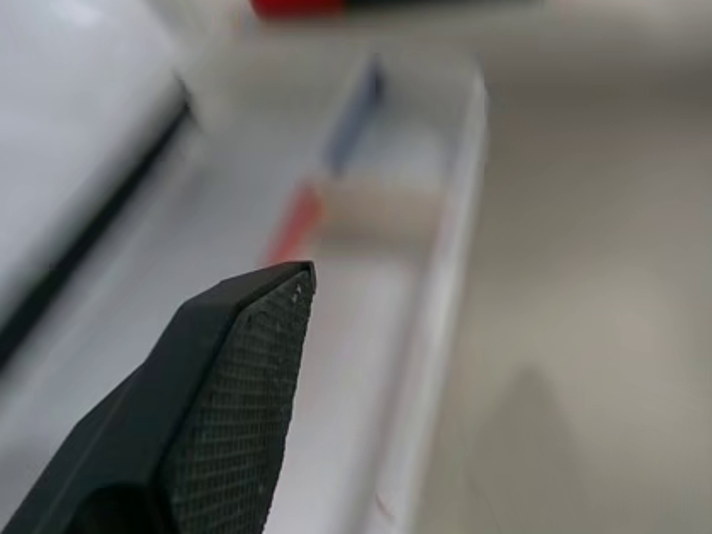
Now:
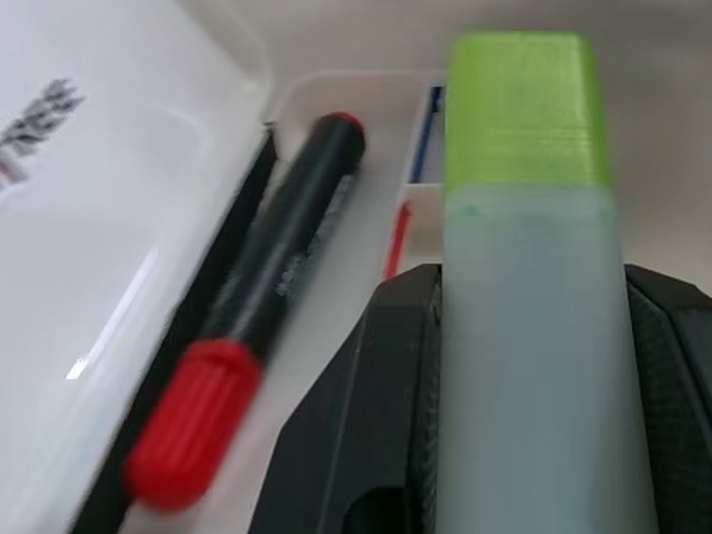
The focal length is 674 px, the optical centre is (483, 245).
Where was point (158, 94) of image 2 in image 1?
[61, 38]
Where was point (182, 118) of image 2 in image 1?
[86, 66]
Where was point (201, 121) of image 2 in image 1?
[109, 73]
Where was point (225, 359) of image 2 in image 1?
moved
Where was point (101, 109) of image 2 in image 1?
out of view
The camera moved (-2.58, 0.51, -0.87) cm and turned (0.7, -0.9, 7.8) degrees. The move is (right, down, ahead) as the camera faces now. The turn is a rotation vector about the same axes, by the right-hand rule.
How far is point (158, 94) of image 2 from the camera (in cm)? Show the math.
Match in image 1: (61, 38)
Lens distortion: too large to triangulate
Depth ≈ 19.5 cm
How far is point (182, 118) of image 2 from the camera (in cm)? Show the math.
Match in image 1: (86, 66)
Lens distortion: small
With the camera's turn undone = (86, 66) rotated by (-0.7, 0.9, -7.8) degrees = (81, 130)
Parallax in x = 81 − 182 = -101 px
Pixels from centre = 81 − 483 = -402 px
Depth = (focal length × move right − pixels from centre × move ahead) ÷ parallax = (674 × (-2.58) − (-402) × (-0.87)) ÷ (-101) = (-1738.92 − 349.74) ÷ (-101) = -2088.66 ÷ (-101) = 20.7 cm
